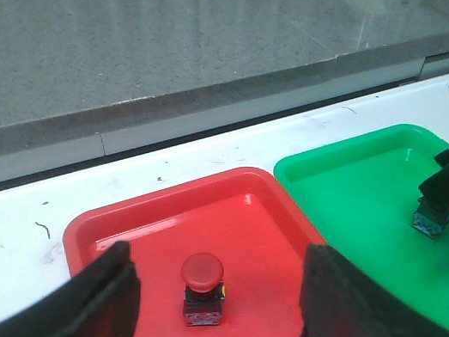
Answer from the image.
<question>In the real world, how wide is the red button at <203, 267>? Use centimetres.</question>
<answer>I'd put it at 3.7 centimetres.</answer>
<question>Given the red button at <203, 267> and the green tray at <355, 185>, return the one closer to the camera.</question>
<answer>That would be the red button.</answer>
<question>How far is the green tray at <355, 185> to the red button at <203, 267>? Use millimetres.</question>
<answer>~287 millimetres</answer>
